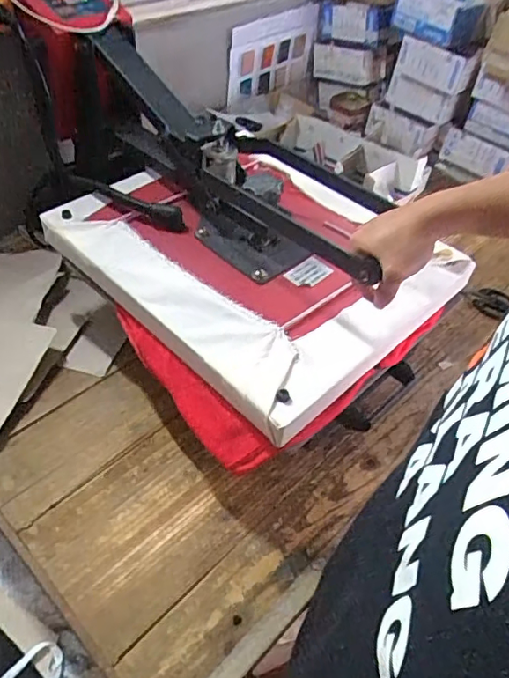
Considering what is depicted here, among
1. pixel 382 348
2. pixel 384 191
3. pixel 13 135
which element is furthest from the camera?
pixel 384 191

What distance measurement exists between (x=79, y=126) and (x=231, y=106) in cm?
47.5

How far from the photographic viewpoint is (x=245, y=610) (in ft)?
2.002

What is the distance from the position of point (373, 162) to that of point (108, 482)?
863 millimetres

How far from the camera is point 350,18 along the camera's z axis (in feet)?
4.120

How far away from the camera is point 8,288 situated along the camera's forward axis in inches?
34.03

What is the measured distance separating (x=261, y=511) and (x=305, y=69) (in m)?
1.148

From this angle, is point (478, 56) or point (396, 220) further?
point (478, 56)

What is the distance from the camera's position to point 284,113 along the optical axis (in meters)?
1.333

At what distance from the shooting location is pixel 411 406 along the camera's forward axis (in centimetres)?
82.3

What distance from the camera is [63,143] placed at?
0.930 meters

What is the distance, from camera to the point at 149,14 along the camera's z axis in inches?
39.99

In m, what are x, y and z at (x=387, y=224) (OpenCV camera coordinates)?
(0.140, -0.120, 0.570)

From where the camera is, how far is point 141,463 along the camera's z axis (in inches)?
28.22

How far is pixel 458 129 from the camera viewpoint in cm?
124.7

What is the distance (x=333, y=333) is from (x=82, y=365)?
0.385 m

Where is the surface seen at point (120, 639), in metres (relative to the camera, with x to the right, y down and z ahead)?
(-0.144, 0.323, 0.583)

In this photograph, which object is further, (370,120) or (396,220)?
(370,120)

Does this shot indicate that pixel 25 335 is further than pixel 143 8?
No

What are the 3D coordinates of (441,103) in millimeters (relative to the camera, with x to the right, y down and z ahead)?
(423, -533, 1228)

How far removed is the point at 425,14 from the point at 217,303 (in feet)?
2.779

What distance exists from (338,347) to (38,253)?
58.9 cm

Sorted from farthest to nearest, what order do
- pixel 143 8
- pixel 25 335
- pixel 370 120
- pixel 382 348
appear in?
pixel 370 120 → pixel 143 8 → pixel 25 335 → pixel 382 348
